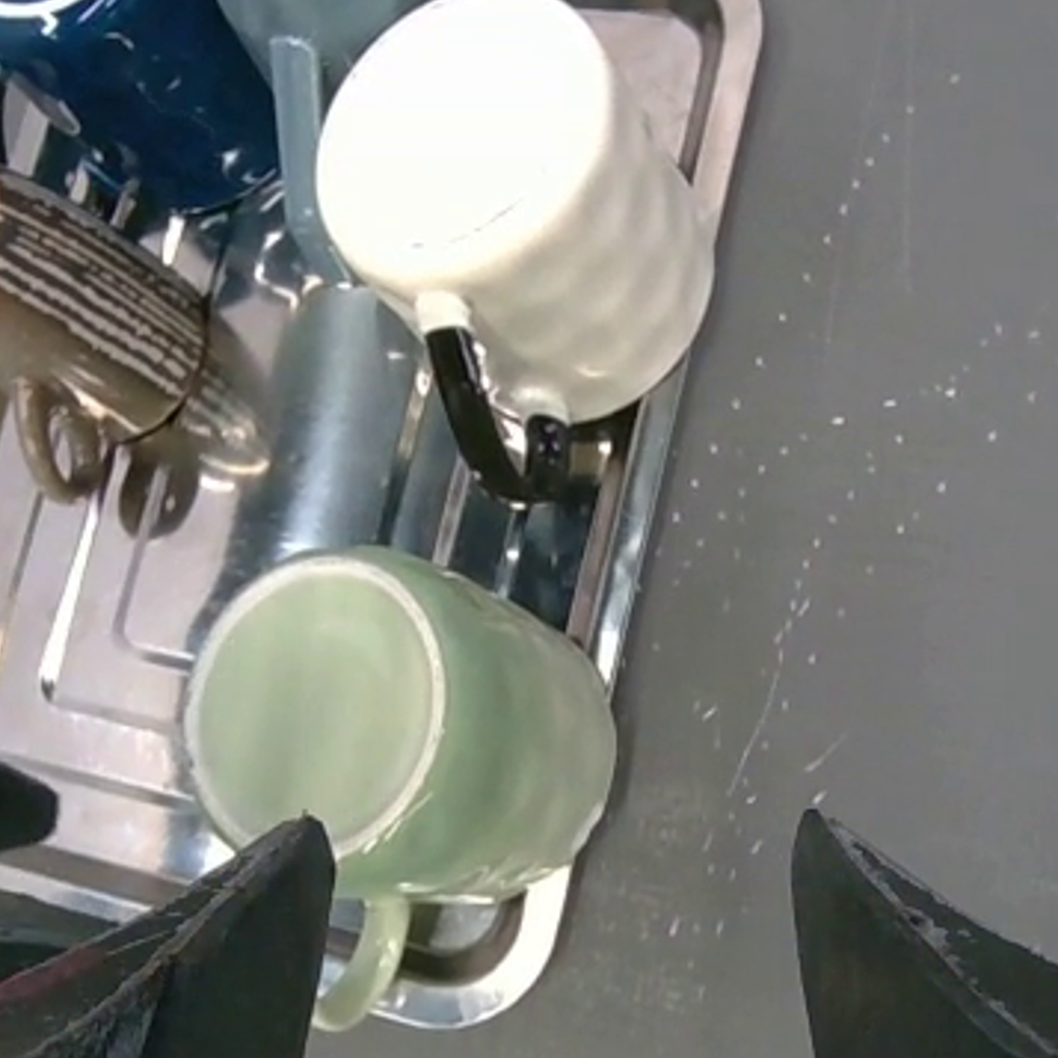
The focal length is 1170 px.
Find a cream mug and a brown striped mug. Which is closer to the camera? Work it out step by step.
Cream mug: pixel (508, 203), depth ≈ 27.4 cm
Brown striped mug: pixel (60, 309), depth ≈ 33.8 cm
Depths: 27.4 < 33.8
Closer: cream mug
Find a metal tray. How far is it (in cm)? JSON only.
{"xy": [40, 626], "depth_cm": 39.3}
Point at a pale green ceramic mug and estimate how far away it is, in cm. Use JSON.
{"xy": [374, 694], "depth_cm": 26.1}
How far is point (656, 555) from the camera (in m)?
0.350
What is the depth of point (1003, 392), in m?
0.336
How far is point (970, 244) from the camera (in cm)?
34.5
